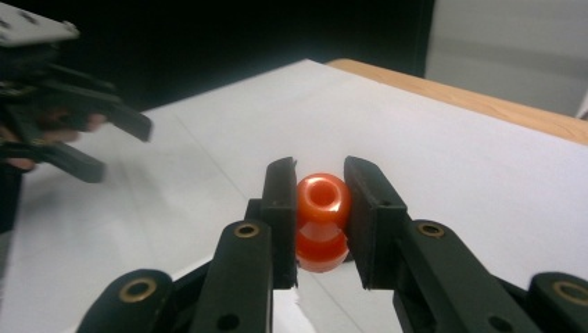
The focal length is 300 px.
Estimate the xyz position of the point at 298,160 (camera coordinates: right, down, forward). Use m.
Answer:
(0.006, -0.006, 0.335)

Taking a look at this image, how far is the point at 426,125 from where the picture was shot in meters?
0.363

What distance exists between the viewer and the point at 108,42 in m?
0.479

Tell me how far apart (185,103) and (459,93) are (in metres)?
0.440

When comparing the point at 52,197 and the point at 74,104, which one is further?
the point at 52,197

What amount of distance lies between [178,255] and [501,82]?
1.697m

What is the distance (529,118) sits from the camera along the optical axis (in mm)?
383

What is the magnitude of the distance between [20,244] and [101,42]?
33.6 cm

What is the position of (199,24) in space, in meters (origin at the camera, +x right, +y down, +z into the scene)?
(-0.182, -0.273, 0.579)

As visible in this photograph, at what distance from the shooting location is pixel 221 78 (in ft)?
2.107

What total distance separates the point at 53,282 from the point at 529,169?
420mm

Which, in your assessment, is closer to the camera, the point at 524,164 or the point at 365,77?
the point at 524,164

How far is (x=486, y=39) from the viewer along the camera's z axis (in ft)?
4.648

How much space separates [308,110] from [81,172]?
28.5 centimetres

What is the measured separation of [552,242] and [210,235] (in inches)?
10.26

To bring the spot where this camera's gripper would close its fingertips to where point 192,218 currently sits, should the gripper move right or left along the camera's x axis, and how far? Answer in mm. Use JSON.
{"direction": "left", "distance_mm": 103}

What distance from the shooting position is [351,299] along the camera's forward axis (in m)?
0.197

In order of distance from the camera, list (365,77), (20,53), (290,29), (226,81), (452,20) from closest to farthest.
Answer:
(20,53)
(365,77)
(226,81)
(290,29)
(452,20)

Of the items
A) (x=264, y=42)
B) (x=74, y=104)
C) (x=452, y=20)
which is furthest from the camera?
(x=452, y=20)

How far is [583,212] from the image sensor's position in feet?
0.757

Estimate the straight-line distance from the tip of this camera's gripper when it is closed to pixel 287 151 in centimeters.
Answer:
24.1

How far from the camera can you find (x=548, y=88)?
1.320 metres

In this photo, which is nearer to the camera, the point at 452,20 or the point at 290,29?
the point at 290,29

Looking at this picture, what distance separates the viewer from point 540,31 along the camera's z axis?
125.5 cm

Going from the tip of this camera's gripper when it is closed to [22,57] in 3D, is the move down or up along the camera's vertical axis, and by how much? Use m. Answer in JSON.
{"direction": "up", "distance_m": 0.088}

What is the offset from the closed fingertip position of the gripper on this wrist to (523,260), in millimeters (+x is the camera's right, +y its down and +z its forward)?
(148, 58, 92)

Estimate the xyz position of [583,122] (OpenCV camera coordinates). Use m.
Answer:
(0.350, -0.052, 0.362)
